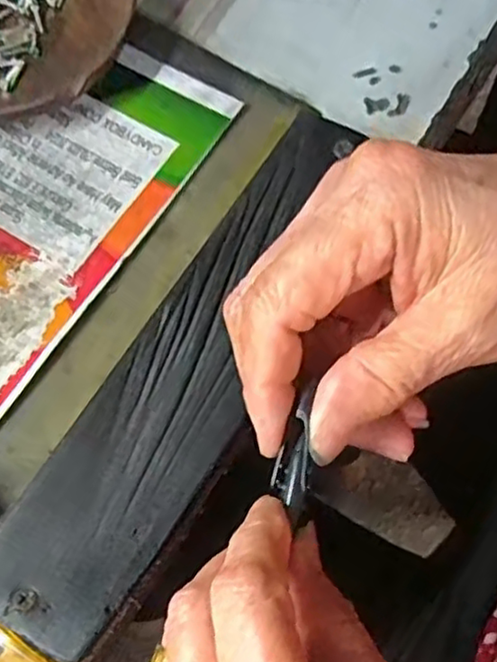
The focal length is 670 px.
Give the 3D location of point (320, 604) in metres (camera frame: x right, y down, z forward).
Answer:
(0.020, 0.076, 0.174)

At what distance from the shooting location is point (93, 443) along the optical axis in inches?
9.01

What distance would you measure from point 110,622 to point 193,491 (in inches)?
2.03

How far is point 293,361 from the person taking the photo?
189 millimetres

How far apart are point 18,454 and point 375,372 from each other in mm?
133

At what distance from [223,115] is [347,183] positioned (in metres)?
0.14

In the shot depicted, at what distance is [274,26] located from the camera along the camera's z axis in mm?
337

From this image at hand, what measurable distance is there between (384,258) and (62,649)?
15.2 centimetres

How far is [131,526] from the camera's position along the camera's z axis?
21.5cm

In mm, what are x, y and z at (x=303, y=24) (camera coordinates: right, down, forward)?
(23, -127, 336)

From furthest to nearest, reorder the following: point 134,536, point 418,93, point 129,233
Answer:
point 418,93 > point 129,233 > point 134,536

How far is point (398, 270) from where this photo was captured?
18.6 cm

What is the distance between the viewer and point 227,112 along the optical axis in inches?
12.18

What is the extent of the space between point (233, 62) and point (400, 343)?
190mm

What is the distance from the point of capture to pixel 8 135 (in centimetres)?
30.8

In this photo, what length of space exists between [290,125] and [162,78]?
6.2cm

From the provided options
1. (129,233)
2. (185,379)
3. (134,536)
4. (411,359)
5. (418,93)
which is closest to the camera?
(411,359)

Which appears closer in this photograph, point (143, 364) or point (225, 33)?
point (143, 364)

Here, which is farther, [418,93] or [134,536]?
[418,93]

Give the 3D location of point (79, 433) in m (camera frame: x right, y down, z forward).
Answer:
(-0.059, 0.037, 0.231)

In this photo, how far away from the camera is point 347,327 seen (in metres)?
0.21

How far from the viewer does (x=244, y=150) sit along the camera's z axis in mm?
300
